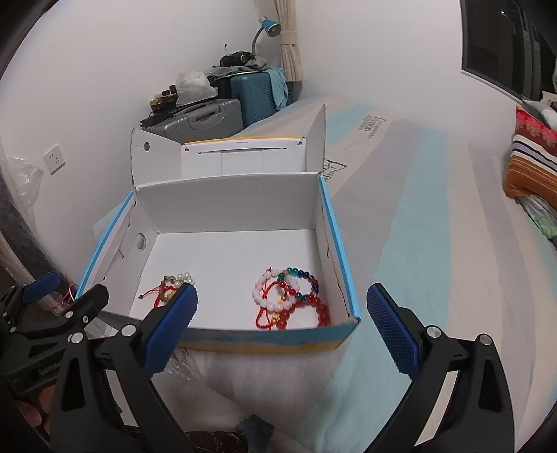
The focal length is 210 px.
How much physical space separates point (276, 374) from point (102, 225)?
0.616 metres

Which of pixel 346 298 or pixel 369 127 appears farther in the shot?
pixel 369 127

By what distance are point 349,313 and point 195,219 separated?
1.042 feet

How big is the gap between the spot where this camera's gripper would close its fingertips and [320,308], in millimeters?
181

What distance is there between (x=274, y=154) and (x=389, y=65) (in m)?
0.947

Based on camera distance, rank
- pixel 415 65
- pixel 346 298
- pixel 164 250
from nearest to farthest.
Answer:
pixel 346 298 < pixel 164 250 < pixel 415 65

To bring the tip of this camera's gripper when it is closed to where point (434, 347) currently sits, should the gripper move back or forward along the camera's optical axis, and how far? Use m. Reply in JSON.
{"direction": "back", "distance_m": 0.076}

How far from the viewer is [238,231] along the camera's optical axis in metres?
0.406

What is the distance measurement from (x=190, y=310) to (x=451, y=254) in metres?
0.467

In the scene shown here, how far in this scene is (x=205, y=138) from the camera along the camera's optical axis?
2.715 ft

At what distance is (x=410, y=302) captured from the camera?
0.282m

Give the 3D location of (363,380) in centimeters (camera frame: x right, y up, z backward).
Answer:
(10.2, -19.7, -21.1)

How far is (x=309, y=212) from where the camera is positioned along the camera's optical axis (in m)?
0.377

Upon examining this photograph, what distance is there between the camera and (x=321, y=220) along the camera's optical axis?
0.315 m

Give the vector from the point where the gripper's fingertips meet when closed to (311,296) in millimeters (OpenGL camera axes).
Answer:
(38, -62, -166)

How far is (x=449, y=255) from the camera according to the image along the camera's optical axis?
344 mm

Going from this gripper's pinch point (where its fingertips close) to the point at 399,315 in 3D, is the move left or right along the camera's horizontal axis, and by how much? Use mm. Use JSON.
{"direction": "right", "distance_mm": 47}

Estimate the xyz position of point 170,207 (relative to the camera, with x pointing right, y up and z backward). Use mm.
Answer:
(-211, 37, -358)

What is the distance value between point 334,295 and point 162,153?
18.28 inches

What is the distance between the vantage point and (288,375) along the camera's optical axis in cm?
22.6

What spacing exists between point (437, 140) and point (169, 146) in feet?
3.696

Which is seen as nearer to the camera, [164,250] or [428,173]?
[164,250]

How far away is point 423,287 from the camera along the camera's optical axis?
0.979ft

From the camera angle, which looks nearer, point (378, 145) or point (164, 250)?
point (164, 250)

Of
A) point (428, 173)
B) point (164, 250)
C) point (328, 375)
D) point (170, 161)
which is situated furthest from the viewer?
point (428, 173)

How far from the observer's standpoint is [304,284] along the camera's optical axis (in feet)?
1.057

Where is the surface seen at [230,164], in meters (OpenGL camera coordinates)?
(-0.143, 0.166, -0.541)
